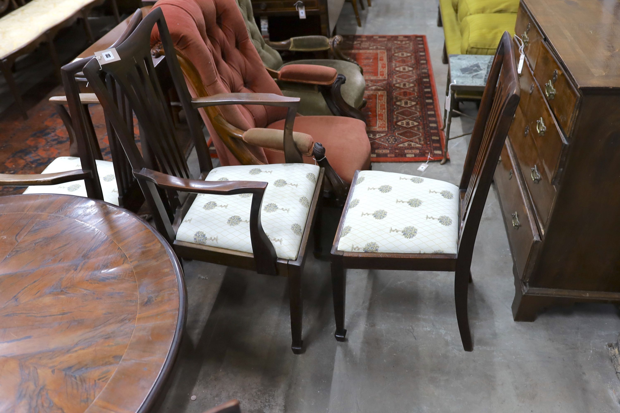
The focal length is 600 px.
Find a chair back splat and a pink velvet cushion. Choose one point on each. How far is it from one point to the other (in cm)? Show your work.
Chair back splat: at (150, 116), depth ~ 175.3 cm
Pink velvet cushion: at (334, 142), depth ~ 219.2 cm
Difference across the image ~ 55.1 cm
Depth difference = 219.2 - 175.3 = 43.9 cm
Total distance = sqrt(difference across the image**2 + depth difference**2) = sqrt(55.1**2 + 43.9**2) = 70.5 cm
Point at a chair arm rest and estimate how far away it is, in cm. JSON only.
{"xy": [226, 189], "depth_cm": 156.2}
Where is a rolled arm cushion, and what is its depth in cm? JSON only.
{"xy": [278, 139], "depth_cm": 195.1}
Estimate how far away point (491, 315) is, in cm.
195.2
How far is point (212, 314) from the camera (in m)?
2.017
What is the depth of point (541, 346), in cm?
185.0
